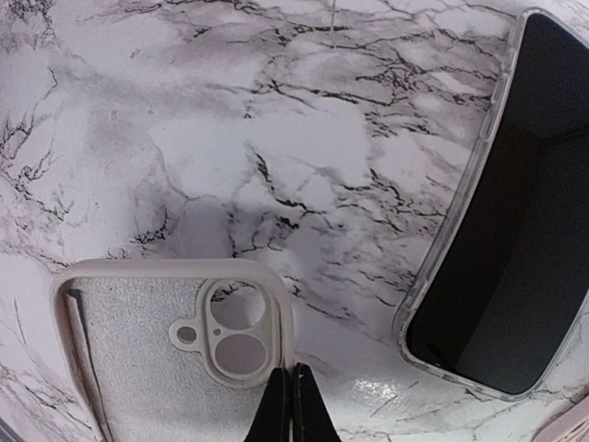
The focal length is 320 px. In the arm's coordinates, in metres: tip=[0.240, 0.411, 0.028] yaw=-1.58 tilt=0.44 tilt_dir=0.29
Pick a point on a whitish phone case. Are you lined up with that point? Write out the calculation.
Whitish phone case: pixel (156, 358)
Spot straight below the gripper: (296, 356)
Offset right in the image ≈ -0.050 m
Offset up in the image ≈ 0.001 m
Image right, in the arm's axes = (cos(yaw), sin(yaw)) = (cos(-1.58), sin(-1.58)) = (-0.009, -1.000)
Image up, in the arm's axes = (-sin(yaw), cos(yaw)) = (1.000, -0.009)
Move = offset right × image right + offset up × image up = -0.050 × (-0.009, -1.000) + 0.001 × (1.000, -0.009) = (0.001, 0.050) m
Target = tip + move = (0.240, 0.411) + (0.001, 0.050) = (0.241, 0.461) m
Length of the move = √(0.001² + 0.050²) = 0.050 m
Lined up (within 0.02 m)? 0.050 ≥ 0.02, so no
